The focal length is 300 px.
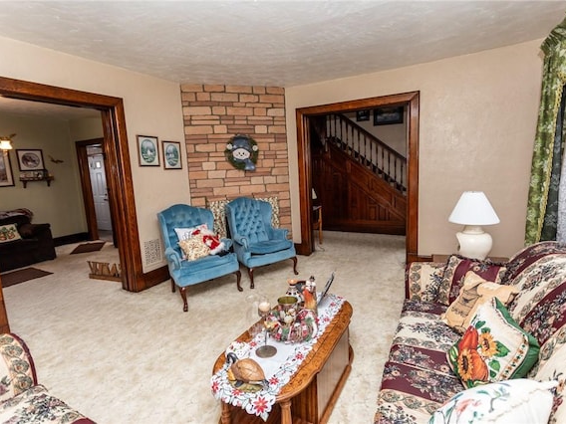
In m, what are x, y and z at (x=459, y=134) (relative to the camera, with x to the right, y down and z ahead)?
(2.13, -0.93, 3.62)

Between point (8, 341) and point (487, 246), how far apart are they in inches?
126

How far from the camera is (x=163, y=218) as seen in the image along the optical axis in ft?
11.8

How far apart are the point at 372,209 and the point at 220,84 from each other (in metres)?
3.75

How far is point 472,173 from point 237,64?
3.06m

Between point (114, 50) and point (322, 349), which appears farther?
point (114, 50)

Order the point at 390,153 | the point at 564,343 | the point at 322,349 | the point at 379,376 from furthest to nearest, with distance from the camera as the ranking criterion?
the point at 390,153
the point at 379,376
the point at 322,349
the point at 564,343

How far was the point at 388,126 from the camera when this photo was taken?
265 inches

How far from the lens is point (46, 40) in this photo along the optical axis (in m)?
2.67

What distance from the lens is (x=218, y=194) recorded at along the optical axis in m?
4.53

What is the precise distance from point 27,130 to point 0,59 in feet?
13.3

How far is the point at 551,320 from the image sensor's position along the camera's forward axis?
1175 mm

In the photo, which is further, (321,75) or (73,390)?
(321,75)

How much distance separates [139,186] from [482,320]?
369cm

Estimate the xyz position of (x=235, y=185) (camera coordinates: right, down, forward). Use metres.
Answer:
(-0.72, -0.40, 4.61)

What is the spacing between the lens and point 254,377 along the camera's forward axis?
1.33m

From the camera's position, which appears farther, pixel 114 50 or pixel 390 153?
pixel 390 153

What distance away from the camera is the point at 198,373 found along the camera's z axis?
7.00 feet

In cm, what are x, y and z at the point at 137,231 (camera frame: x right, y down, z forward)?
(-179, 24, 371)

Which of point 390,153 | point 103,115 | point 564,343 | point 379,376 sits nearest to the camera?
point 564,343

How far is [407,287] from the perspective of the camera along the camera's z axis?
2.23 meters

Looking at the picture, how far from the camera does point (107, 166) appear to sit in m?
4.05

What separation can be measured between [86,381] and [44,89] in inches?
102
